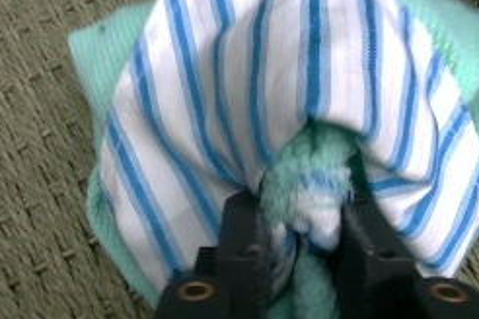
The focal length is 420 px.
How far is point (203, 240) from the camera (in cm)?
9.9
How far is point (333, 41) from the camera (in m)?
0.08
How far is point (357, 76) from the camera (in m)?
0.08
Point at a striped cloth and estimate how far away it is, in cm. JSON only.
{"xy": [283, 47], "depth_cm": 7.9}
